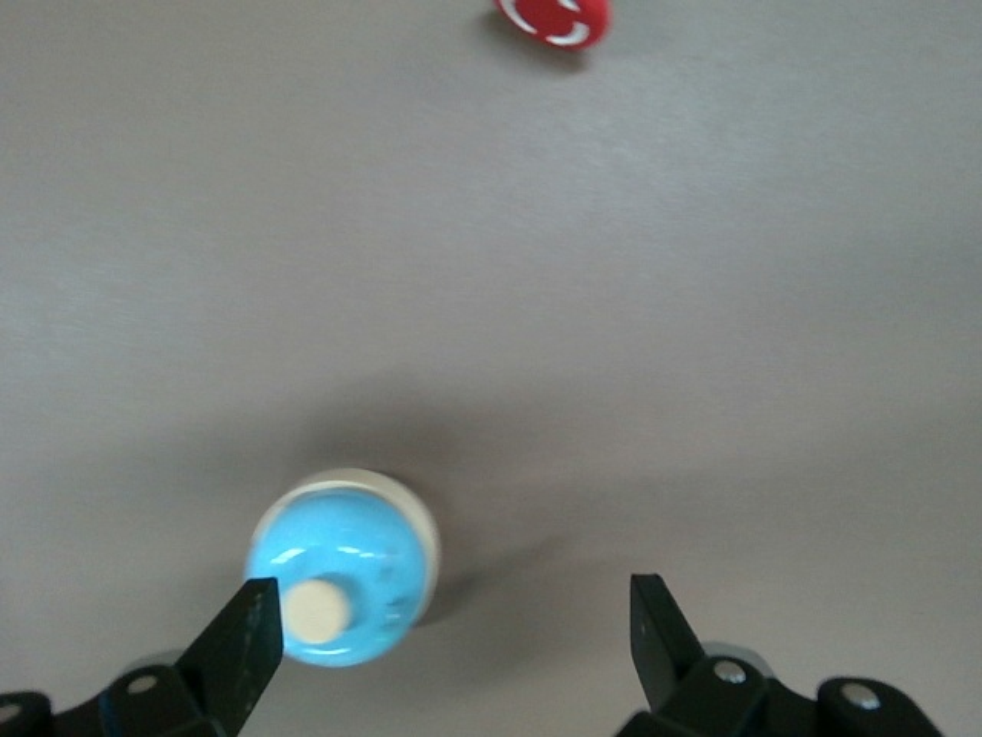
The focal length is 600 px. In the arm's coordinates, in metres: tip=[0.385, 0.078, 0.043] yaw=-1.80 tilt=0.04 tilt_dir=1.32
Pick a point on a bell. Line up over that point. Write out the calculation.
Bell: pixel (342, 565)
Spot straight below the gripper: (469, 519)
Offset right in the picture ≈ -0.029 m
Offset up in the picture ≈ 0.009 m (as if seen from straight overhead; perspective puts the point's pixel below the landing spot)
Picture right, in the arm's axes = (cos(yaw), sin(yaw)) = (cos(-1.80), sin(-1.80)) = (-0.227, -0.974)
Picture up, in the arm's axes = (-sin(yaw), cos(yaw)) = (0.974, -0.227)
Move = offset right × picture right + offset up × picture up = -0.029 × (-0.227, -0.974) + 0.009 × (0.974, -0.227) = (0.015, 0.026) m
New position = tip + move = (0.385, 0.078) + (0.015, 0.026) = (0.400, 0.104) m
Distance to move = √(0.015² + 0.026²) = 0.030 m
Lined up to begin with (within 0.02 m)? 0.030 ≥ 0.02, so no
